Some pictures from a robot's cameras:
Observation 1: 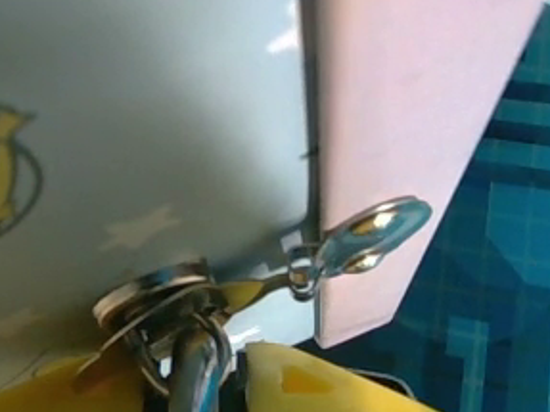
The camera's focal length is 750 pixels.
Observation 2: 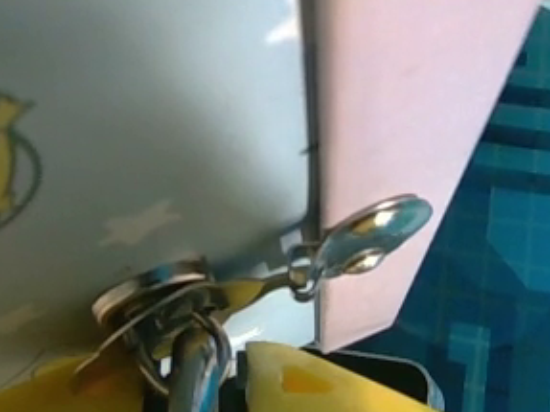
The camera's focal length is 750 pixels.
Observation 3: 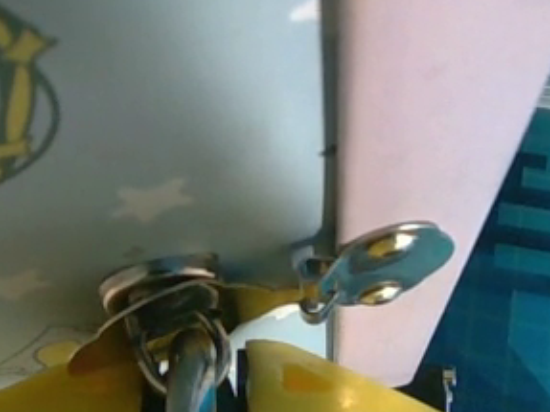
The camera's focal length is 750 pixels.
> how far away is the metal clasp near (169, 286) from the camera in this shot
7.5 centimeters
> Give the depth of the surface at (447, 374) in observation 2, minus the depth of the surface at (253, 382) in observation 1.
61.5 centimeters
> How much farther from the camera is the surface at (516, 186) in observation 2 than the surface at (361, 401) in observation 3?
65.5 centimeters
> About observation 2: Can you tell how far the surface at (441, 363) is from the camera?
70.0 centimeters
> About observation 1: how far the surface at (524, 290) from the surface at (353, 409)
66.8 centimeters
